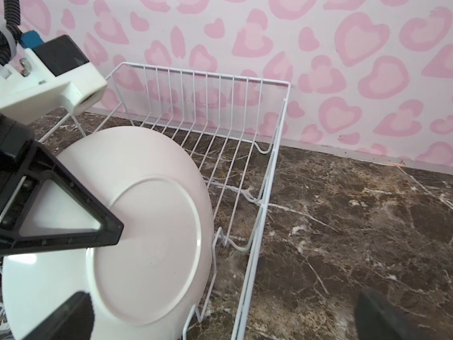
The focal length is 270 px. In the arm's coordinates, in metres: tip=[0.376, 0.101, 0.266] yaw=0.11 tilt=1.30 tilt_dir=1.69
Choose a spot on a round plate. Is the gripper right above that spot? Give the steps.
Round plate: pixel (147, 243)
Where the gripper would land: below the picture
Offset right in the picture ≈ -0.067 m
Offset up in the picture ≈ 0.082 m
Picture right, in the arm's axes = (cos(yaw), sin(yaw)) = (cos(0.11), sin(0.11)) = (0.994, 0.110)
Picture up, in the arm's axes = (-sin(yaw), cos(yaw)) = (-0.110, 0.994)
Move = offset right * picture right + offset up * picture up = -0.067 * (0.994, 0.110) + 0.082 * (-0.110, 0.994) = (-0.076, 0.074) m
Target = tip + move = (0.376, 0.101) + (-0.076, 0.074) = (0.300, 0.175) m
Length of the move = sqrt((-0.076)^2 + 0.074^2) = 0.106 m
Lined up (within 0.02 m)? 0.106 >= 0.02, so no
